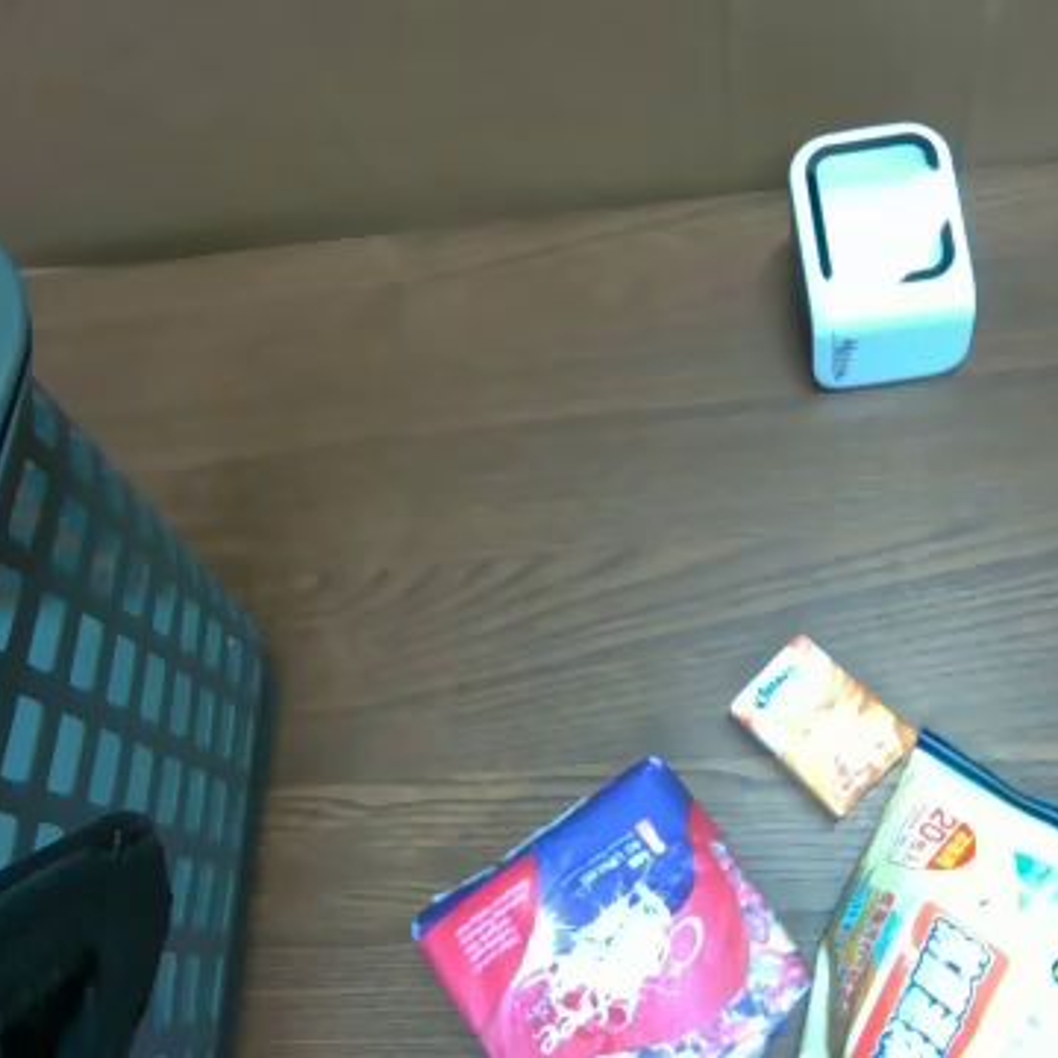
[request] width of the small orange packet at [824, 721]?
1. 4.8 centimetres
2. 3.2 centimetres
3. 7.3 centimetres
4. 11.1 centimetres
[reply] 3
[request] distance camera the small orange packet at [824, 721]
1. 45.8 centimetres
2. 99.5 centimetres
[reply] 1
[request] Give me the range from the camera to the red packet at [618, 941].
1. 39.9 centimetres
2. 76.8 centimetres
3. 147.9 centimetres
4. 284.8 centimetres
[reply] 1
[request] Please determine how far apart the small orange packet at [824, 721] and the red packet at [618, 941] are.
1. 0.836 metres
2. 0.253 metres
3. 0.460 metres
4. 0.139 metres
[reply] 4
